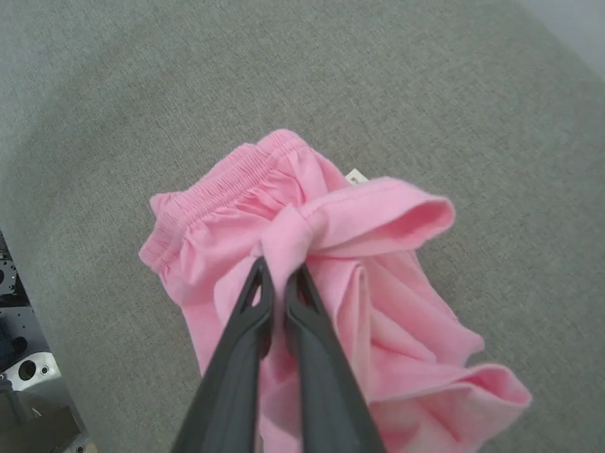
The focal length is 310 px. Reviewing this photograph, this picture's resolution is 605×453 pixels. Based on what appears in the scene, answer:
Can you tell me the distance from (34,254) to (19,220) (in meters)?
0.033

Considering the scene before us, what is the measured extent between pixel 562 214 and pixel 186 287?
0.820 feet

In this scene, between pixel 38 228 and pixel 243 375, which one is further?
pixel 38 228

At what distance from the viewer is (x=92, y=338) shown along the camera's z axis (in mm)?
209

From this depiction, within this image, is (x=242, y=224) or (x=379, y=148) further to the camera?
(x=379, y=148)

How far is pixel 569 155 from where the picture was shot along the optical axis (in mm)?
235

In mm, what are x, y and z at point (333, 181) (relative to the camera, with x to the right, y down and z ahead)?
(17, -25, 174)

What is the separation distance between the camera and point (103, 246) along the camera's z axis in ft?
0.705

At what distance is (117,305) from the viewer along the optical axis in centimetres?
20.8

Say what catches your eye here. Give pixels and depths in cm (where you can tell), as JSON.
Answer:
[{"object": "gathered waistband", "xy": [220, 185], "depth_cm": 16.8}, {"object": "garment", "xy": [319, 233]}]

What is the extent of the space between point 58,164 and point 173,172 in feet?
0.336

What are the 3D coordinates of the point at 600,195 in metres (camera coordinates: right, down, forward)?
(0.212, -0.022, 0.228)

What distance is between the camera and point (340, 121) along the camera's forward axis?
0.225 meters

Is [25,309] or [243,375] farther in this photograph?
[25,309]

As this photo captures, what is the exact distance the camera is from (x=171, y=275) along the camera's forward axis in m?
0.170

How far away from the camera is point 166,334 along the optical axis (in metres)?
0.200

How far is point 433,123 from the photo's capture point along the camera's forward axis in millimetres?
230

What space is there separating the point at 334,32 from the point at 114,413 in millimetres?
326
